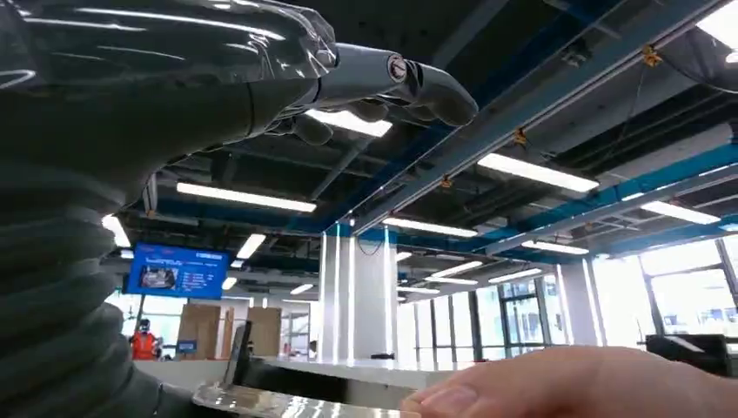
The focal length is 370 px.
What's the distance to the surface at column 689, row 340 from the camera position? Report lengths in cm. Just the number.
213
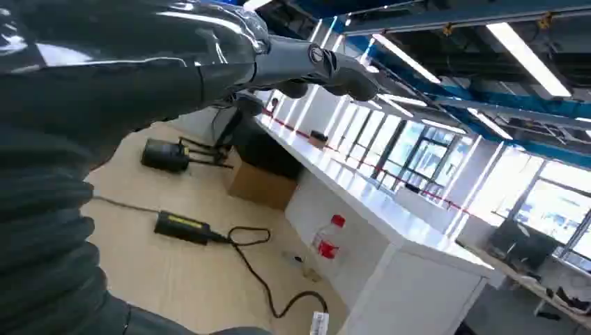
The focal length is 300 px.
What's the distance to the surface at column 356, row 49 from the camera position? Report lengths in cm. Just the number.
428
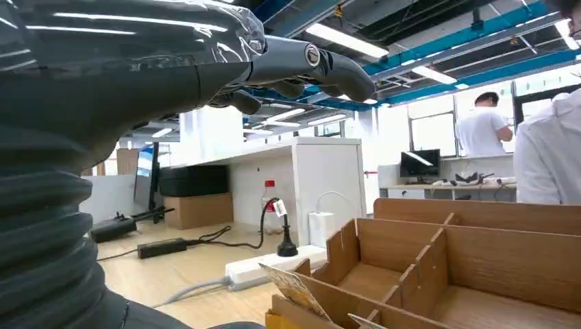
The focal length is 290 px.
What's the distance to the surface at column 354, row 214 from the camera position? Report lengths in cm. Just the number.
68
